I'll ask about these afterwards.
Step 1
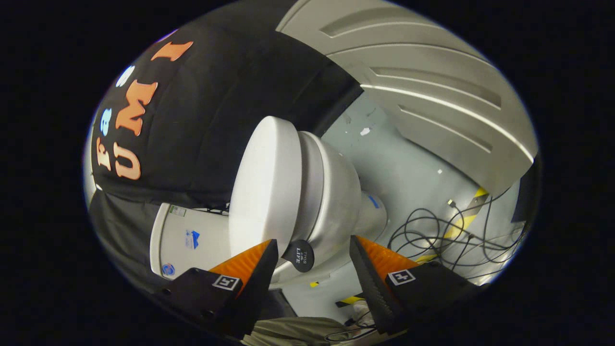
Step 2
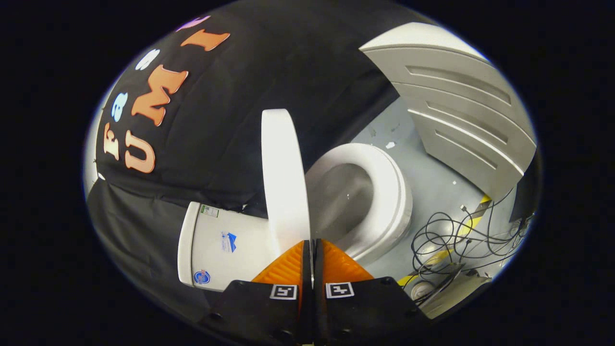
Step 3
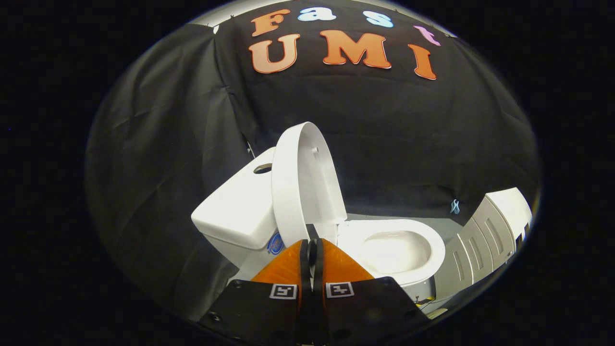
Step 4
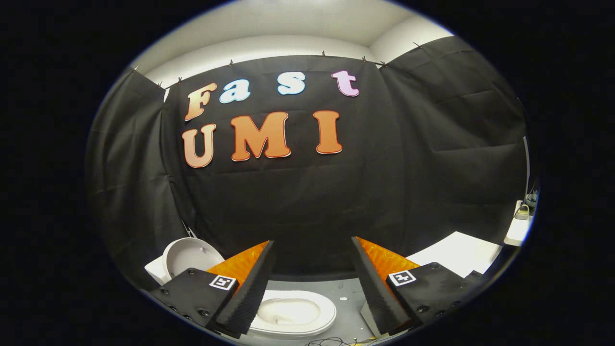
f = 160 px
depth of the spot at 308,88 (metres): 1.001
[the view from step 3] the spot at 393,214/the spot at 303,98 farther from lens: spot at 393,214
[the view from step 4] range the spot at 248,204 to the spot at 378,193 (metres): 0.873
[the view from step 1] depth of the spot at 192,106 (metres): 0.552
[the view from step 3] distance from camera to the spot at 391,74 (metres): 0.613
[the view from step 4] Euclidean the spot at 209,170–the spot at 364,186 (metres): 1.093
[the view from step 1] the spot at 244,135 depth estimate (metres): 0.802
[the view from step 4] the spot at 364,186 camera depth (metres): 1.011
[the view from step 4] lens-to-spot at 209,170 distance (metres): 0.952
